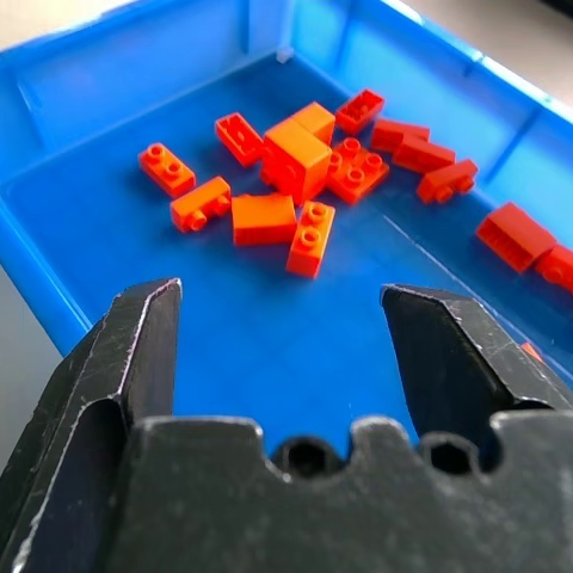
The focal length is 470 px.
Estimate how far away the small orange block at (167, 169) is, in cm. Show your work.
Real span ≈ 1.7 cm
Edges: (155, 182), (178, 159)
Apparent span = √((178 − 155)² + (182 − 159)²) = 33 px
Distance = focal length × real span / apparent span = 470 × 1.7 / 33 = 24.2 cm
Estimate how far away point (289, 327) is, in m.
0.216
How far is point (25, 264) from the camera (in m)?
0.162
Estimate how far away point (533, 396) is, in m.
0.064
